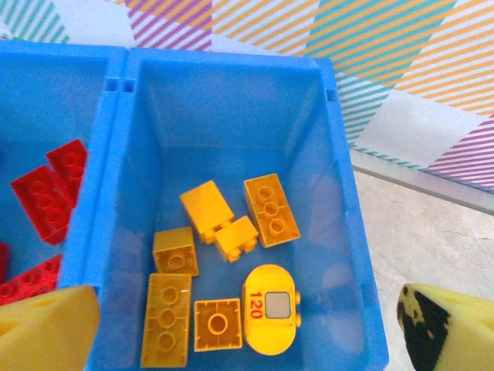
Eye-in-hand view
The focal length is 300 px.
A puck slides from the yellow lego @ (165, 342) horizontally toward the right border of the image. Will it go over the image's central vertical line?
yes
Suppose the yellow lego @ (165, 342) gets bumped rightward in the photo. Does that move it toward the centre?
yes
